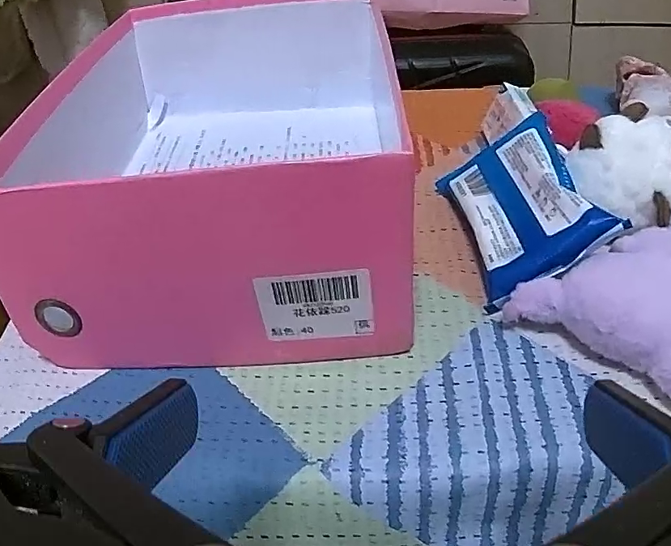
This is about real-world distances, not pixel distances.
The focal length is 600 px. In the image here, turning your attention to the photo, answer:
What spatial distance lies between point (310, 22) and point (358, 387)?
1.012 feet

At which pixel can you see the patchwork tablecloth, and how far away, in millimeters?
(459,458), 240 millimeters

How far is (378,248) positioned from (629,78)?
1.073ft

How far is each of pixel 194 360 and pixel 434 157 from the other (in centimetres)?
24.1

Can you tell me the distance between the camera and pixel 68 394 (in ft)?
0.94

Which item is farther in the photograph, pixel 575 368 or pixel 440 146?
pixel 440 146

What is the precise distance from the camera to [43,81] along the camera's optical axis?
1298 mm

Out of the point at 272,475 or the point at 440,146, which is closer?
the point at 272,475

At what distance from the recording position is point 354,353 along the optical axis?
288 mm

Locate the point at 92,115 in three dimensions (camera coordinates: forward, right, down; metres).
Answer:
(0.382, -0.168, -0.106)

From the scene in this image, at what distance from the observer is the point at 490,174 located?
35.8 centimetres

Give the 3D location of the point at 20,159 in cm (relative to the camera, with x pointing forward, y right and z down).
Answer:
(28.8, -16.9, -5.8)

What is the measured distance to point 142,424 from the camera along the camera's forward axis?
11.7 centimetres

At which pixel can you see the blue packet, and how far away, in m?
(528, 202), 0.327 m

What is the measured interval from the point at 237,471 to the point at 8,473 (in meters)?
0.17

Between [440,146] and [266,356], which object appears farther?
[440,146]

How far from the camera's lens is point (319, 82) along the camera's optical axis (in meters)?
0.49

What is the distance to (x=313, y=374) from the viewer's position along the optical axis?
28.8cm

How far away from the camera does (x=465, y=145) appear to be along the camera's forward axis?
0.45 metres
